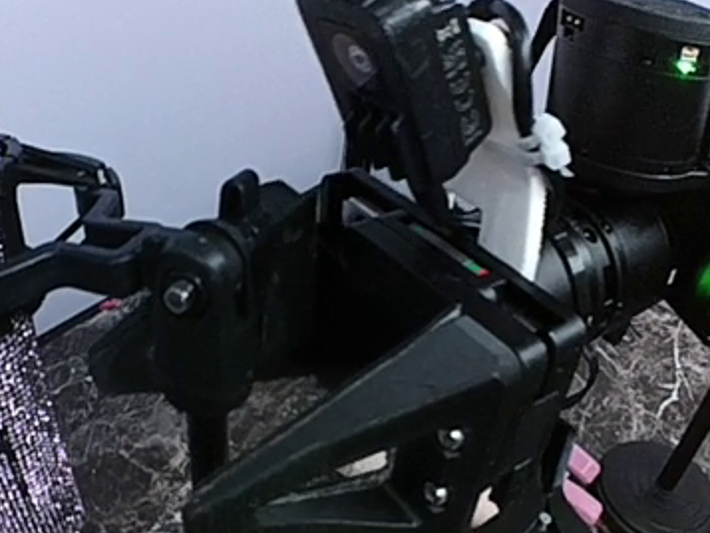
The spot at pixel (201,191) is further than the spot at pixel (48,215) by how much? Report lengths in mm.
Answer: 174 millimetres
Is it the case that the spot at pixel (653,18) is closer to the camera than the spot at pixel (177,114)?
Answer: Yes
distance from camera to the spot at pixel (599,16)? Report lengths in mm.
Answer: 188 millimetres
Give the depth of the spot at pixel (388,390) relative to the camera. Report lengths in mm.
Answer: 145 millimetres
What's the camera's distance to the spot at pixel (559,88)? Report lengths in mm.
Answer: 211 millimetres
